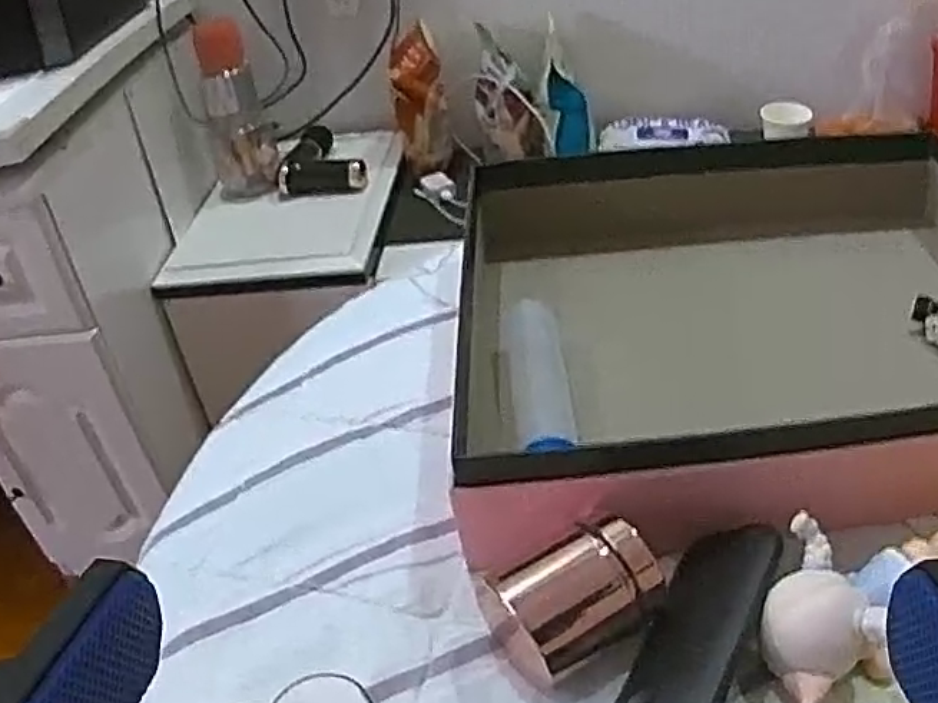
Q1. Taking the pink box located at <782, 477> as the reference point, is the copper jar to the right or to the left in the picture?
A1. left

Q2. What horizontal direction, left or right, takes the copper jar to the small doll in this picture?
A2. right

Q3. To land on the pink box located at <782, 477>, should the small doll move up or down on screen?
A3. up

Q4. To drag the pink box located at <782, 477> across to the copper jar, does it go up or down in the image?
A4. down

